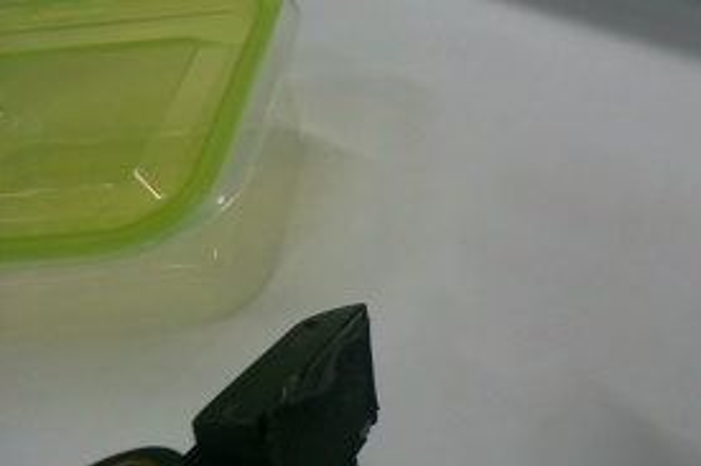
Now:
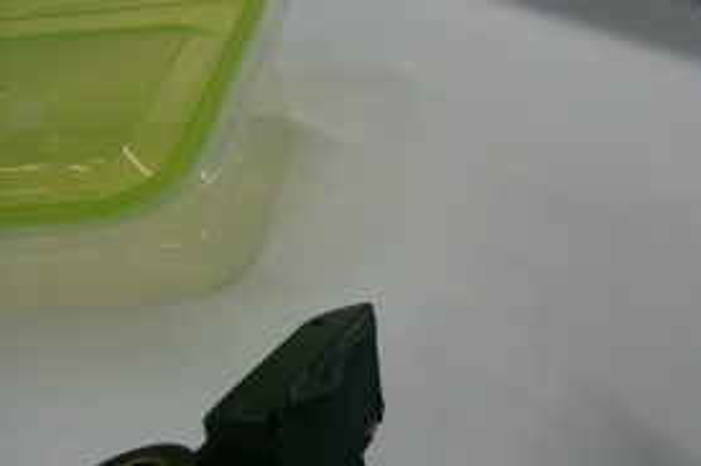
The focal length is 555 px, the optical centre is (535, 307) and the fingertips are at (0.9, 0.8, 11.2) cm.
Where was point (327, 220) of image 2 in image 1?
[343, 237]
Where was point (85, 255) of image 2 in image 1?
[93, 280]
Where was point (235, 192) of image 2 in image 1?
[247, 208]
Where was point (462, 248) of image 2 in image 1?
[480, 262]
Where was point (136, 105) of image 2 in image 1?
[143, 121]
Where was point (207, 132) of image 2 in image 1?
[223, 150]
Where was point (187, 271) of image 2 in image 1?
[200, 294]
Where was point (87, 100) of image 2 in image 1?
[93, 117]
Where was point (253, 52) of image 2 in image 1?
[267, 64]
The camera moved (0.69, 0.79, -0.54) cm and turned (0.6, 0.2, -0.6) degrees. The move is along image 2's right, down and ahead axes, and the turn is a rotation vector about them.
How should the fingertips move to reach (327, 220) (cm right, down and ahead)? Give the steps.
In image 1: (343, 237)
Lens distortion: small
Corrected for the turn = (343, 237) rotated by (-0.6, -0.2, 0.6) degrees = (342, 241)
Parallax in y = 241 - 220 = 21 px
Pixels from centre = 241 - 307 = -66 px
Depth = (focal length · move down - pixels from centre · move ahead) / parallax = (555 · 0.79 - (-66) · (-0.54)) / 21 = (438.45 - 35.64) / 21 = 402.81 / 21 = 19.2 cm
Right of the camera = (x - centre x) · depth / focal length = (327 - 535) · 19.2 / 555 = -7.2 cm
Down from the camera = (y - centre y) · depth / focal length = (220 - 307) · 19.2 / 555 = -3.0 cm
Offset = (right, down, depth) - fingertips = (-7.2, -3.0, 19.2) - (0.9, 0.8, 11.2) = (-8.1, -3.8, 8.0) cm
Is that point where the fingertips would close? no
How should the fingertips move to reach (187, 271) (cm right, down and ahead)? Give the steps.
In image 1: (200, 294)
Lens distortion: small
Corrected for the turn = (200, 294) rotated by (-0.6, -0.2, 0.6) degrees = (198, 296)
Parallax in y = 296 - 271 = 25 px
Pixels from centre = 296 - 307 = -11 px
Depth = (focal length · move down - pixels from centre · move ahead) / parallax = (555 · 0.79 - (-11) · (-0.54)) / 25 = (438.45 - 5.94) / 25 = 432.51 / 25 = 17.3 cm
Right of the camera ≈ -11.0 cm
Down from the camera ≈ -1.1 cm
Offset = (right, down, depth) - fingertips = (-11.0, -1.1, 17.3) - (0.9, 0.8, 11.2) = (-11.9, -1.9, 6.1) cm
Is that point where the fingertips would close? no
